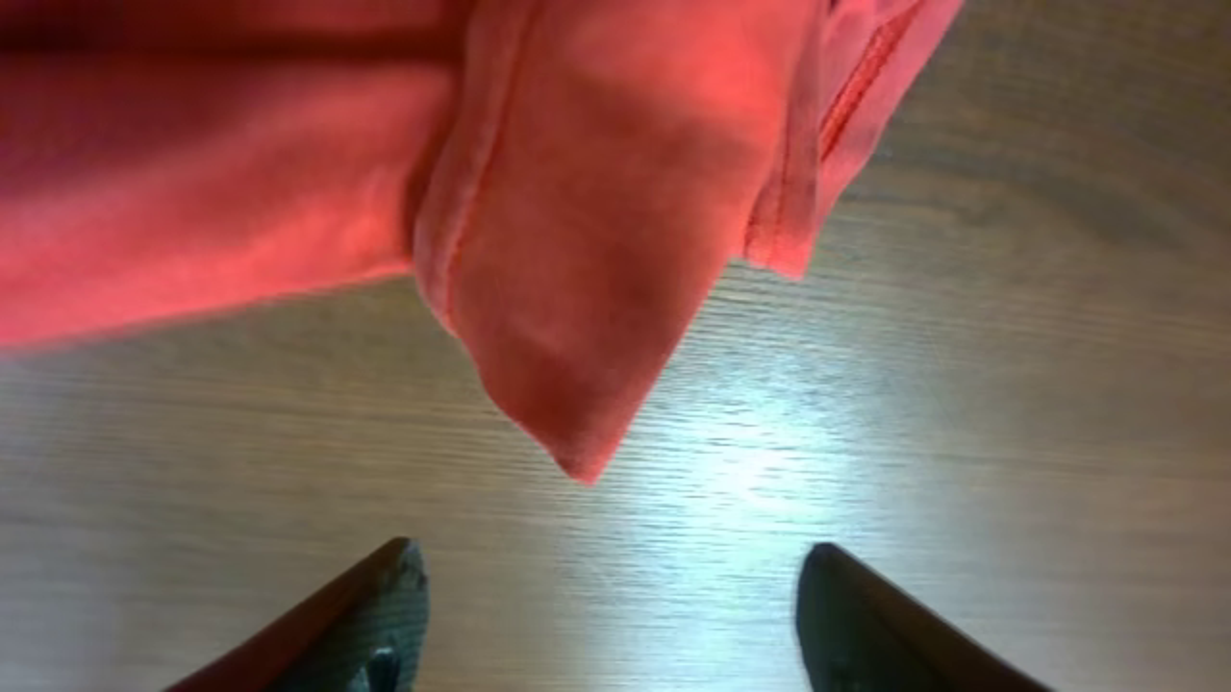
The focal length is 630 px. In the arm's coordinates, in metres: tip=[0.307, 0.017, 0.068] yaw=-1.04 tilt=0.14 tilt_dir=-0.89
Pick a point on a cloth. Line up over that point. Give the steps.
Cloth: pixel (541, 150)
Going straight down, the gripper lands at: (570, 357)
Offset right in the image ≈ -0.007 m
Offset up in the image ≈ 0.055 m
Image right, in the arm's axes = (cos(yaw), sin(yaw)) = (cos(-1.04), sin(-1.04)) = (0.506, -0.862)
Image up, in the arm's axes = (-sin(yaw), cos(yaw)) = (0.862, 0.506)
Move = offset right * image right + offset up * image up = -0.007 * (0.506, -0.862) + 0.055 * (0.862, 0.506) = (0.044, 0.034) m
Target = tip + move = (0.307, 0.017) + (0.044, 0.034) = (0.351, 0.051) m
Distance to move = sqrt(0.044^2 + 0.034^2) = 0.056 m
Lined up before moving (within 0.02 m)? 0.056 >= 0.02, so no
